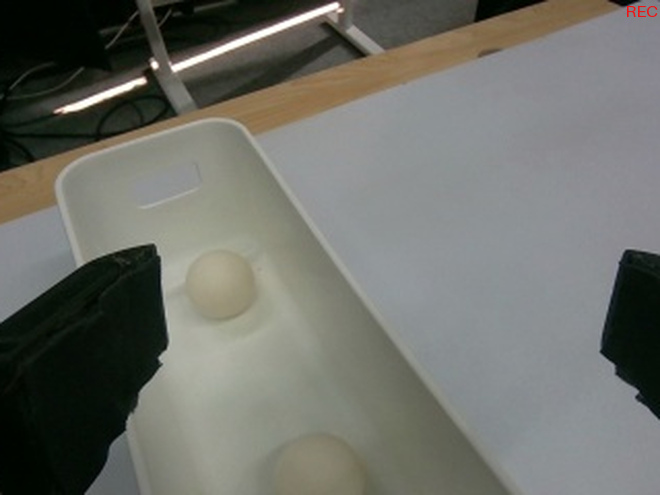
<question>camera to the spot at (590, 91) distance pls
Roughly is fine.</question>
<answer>around 43 cm</answer>
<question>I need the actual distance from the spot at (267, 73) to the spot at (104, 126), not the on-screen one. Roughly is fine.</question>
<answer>around 61 cm</answer>
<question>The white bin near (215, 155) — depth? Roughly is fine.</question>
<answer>around 27 cm</answer>
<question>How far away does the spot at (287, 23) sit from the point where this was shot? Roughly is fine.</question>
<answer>around 193 cm</answer>
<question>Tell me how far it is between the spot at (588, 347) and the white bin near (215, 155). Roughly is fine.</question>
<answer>around 25 cm</answer>
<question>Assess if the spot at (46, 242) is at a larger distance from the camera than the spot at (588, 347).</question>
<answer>yes</answer>
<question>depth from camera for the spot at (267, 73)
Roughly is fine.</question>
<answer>around 171 cm</answer>
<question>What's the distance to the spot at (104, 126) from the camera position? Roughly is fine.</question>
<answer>around 152 cm</answer>
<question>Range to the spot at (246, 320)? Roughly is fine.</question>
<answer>around 28 cm</answer>
